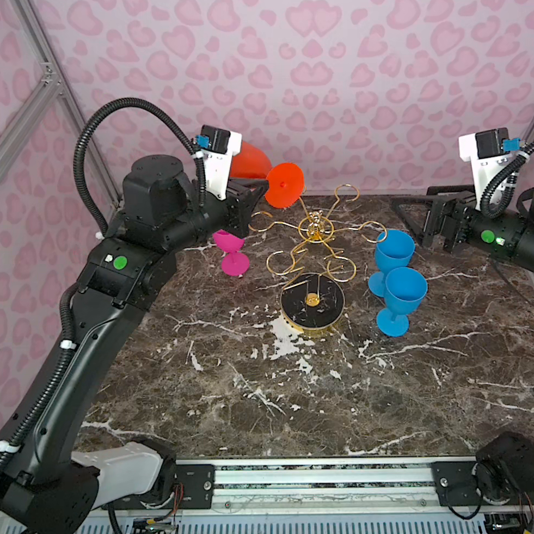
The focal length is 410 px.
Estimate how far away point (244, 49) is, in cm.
94.0
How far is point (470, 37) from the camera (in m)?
0.921
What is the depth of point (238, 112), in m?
1.059
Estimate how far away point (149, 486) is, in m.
0.631
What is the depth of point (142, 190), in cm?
43.2
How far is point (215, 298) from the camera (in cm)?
100.4
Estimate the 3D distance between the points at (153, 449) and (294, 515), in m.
0.286
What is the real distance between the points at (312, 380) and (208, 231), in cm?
49.4
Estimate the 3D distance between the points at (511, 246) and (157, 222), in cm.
39.9
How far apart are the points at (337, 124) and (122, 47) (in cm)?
55.0
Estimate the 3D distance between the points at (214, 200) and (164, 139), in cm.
65.8
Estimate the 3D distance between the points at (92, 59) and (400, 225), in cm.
88.6
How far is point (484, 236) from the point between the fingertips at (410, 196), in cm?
12.4
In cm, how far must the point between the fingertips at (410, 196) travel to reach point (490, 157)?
12.9
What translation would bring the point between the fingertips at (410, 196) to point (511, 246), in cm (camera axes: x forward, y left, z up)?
-11.6, -7.8, -6.6
